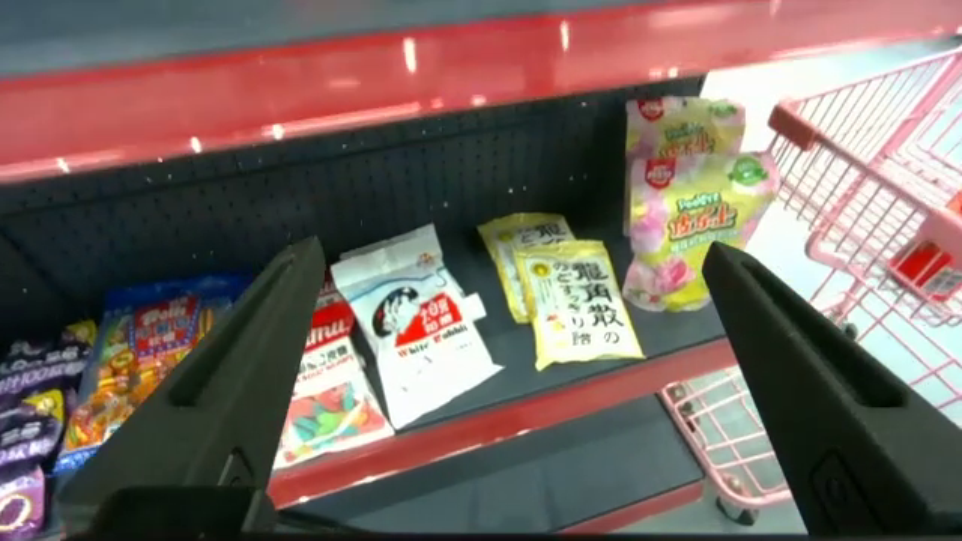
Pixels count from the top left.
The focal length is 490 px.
Would you say the yellow-white pouch @ <573, 299> is wider than 5 centimetres?
Answer: Yes.
